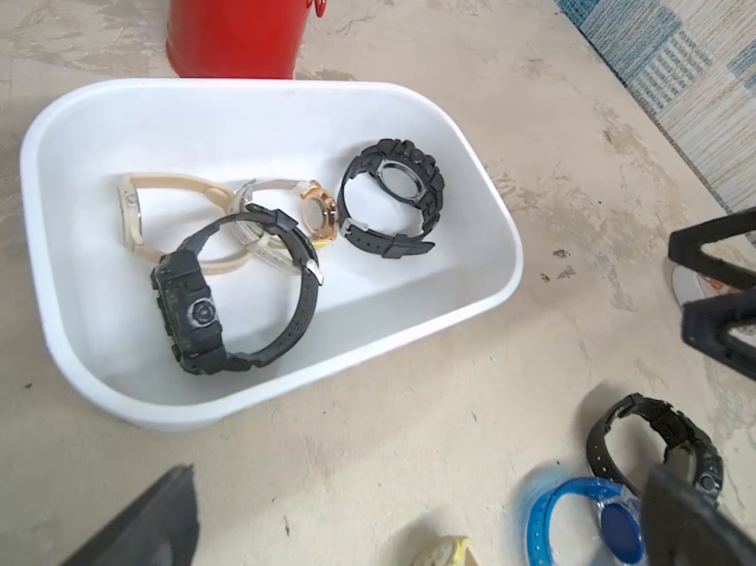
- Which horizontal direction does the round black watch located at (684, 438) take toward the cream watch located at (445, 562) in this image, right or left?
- left
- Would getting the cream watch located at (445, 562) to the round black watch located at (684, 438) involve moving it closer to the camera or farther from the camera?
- farther
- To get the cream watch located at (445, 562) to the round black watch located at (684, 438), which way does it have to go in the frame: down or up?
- up
